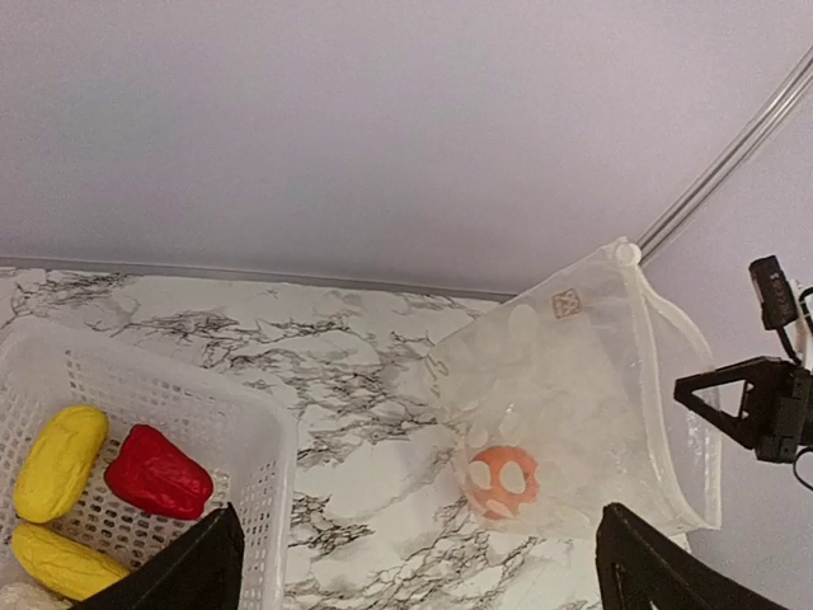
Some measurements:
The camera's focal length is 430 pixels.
The gripper stays where it is. In which sideways direction in the picture should the white basket @ <233, 428> be moved to line up with it? -> Right
what side of the red pepper is the gripper on, horizontally speaking, in this image? -> Right
